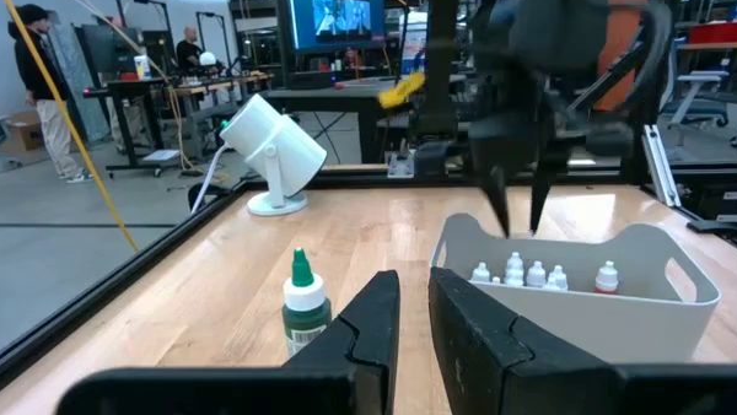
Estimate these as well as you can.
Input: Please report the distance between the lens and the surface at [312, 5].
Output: ~3.9 ft
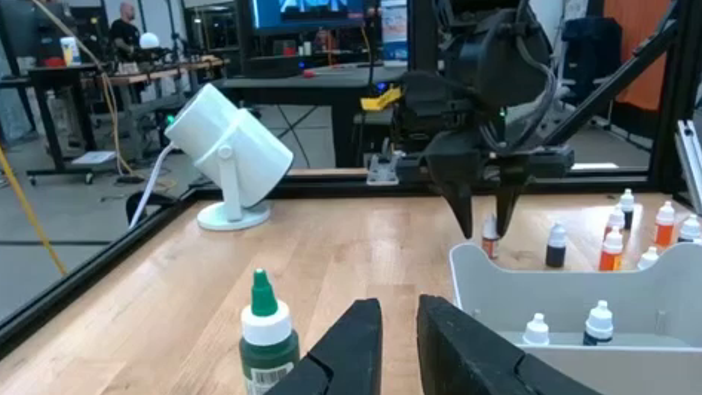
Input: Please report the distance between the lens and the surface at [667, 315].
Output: ~1.2 ft
